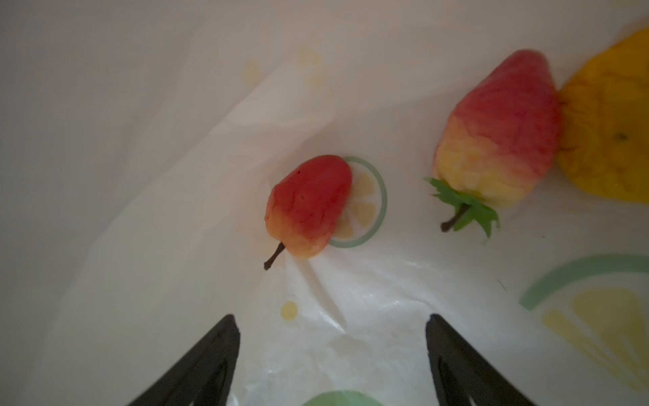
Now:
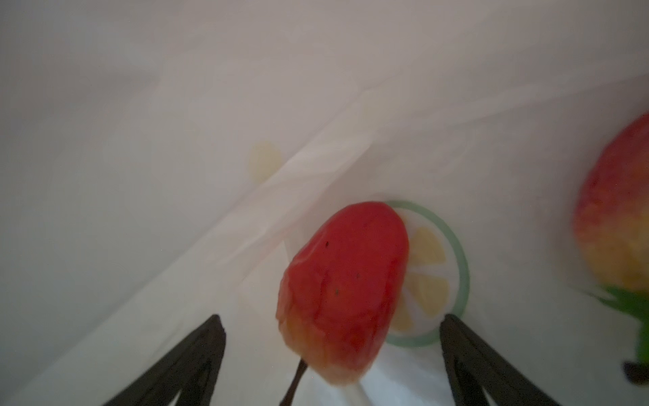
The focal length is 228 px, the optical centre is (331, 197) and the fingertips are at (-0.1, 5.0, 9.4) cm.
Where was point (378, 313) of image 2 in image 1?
[326, 208]
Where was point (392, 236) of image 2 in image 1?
[341, 171]
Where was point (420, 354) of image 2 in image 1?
[357, 250]
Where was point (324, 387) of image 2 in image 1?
[293, 274]
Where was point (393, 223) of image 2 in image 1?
[342, 166]
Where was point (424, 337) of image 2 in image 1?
[360, 240]
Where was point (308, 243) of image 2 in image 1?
[287, 174]
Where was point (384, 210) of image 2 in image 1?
[338, 159]
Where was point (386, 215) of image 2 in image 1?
[338, 161]
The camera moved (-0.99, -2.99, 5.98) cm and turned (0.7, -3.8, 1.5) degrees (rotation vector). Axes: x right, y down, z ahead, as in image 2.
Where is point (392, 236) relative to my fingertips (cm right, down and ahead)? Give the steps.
Same point in image 1: (341, 171)
Lens distortion: small, but non-square pixels can throw off triangulation
Depth by eye ≈ 10.6 cm
Right of the camera = (x − centre x) × depth / focal length = (392 − 331) × 10.6 / 228 = 2.8 cm
Down from the camera = (y − centre y) × depth / focal length = (236 − 197) × 10.6 / 228 = 1.8 cm
Offset = (right, down, depth) − fingertips = (2.8, 1.8, 10.6) − (-0.1, 5.0, 9.4) = (2.9, -3.2, 1.2) cm
Between the fingers? no
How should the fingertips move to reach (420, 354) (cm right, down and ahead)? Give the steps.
Same point in image 1: (357, 250)
Lens distortion: small
Corrected for the turn = (357, 250) rotated by (-0.7, 3.8, -1.5) degrees = (374, 253)
Parallax in y = 253 − 354 = -101 px
Pixels from centre = 253 − 197 = 56 px
Depth = (focal length × move down − pixels from centre × move ahead) / parallax = (228 × (-2.99) − 56 × 5.98) / (-101) = (-681.72 − 334.88) / (-101) = -1016.6 / (-101) = 10.1 cm
Right of the camera ≈ 4.0 cm
Down from the camera ≈ 6.5 cm
Offset = (right, down, depth) − fingertips = (4.0, 6.5, 10.1) − (-0.1, 5.0, 9.4) = (4.1, 1.5, 0.7) cm
Between the fingers? maybe
